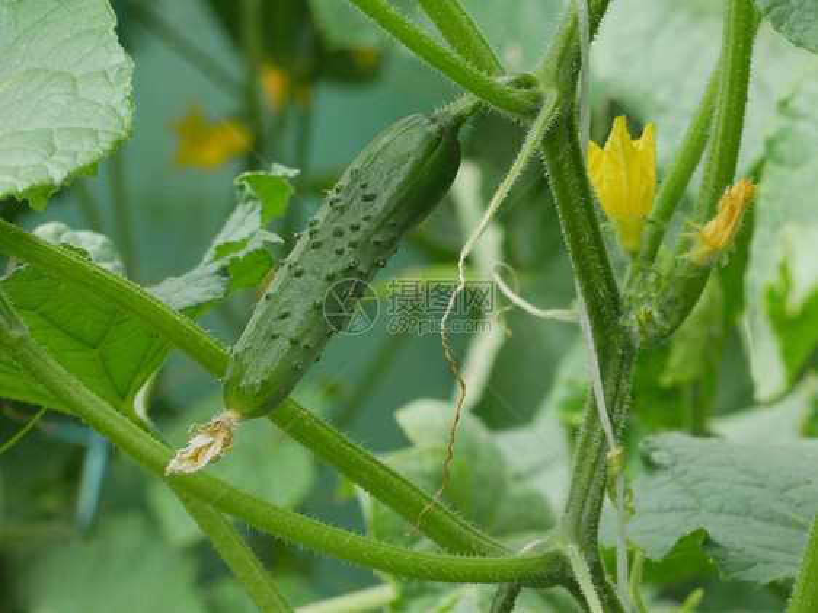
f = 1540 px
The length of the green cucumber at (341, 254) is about 10.0 cm.
